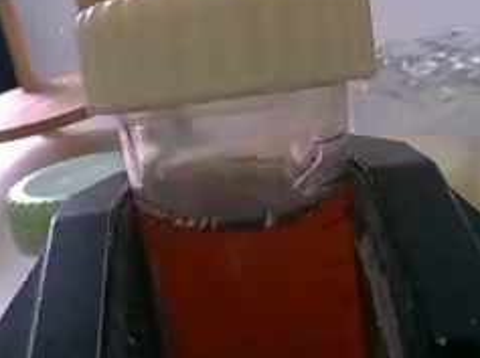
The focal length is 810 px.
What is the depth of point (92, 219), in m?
0.083
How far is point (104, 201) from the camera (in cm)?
8.8
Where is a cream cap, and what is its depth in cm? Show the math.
Pixel: (278, 31)
Endpoints: (82, 56), (369, 19)
Apparent size = √((369 − 82)² + (56 − 19)²) = 289 px
Physical size ≈ 2.8 cm
Distance = focal length × physical size / apparent size = 810 × 2.8 / 289 = 7.8 cm
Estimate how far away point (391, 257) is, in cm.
7.3
